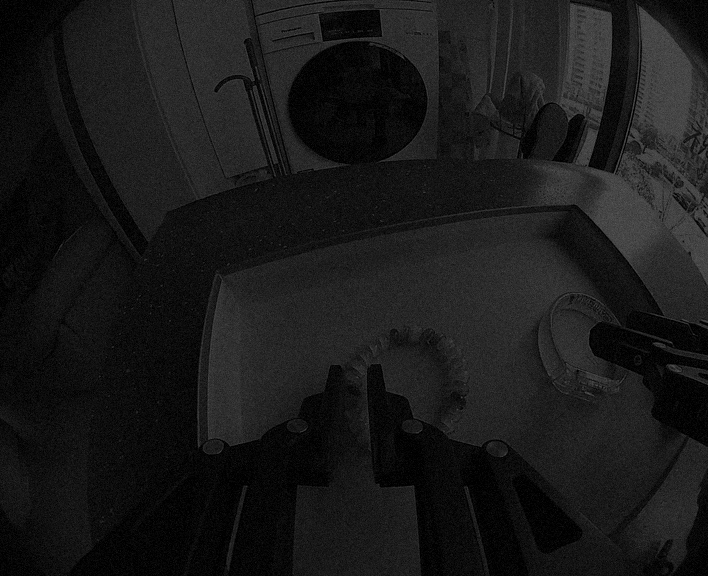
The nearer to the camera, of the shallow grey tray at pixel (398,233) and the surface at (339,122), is the shallow grey tray at pixel (398,233).
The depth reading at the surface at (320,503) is 10.5cm.
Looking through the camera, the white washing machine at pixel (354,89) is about 72.1cm away.
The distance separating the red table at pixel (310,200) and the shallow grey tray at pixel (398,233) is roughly 13.2cm.
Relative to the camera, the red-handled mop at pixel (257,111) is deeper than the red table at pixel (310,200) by 32.3cm.
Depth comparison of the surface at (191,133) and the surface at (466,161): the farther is the surface at (191,133).
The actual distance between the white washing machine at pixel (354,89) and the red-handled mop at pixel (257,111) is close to 36.0cm.
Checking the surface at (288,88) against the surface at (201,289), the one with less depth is the surface at (201,289).
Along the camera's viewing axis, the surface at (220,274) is 15.6cm out.
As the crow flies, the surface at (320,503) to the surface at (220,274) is 14.3cm.
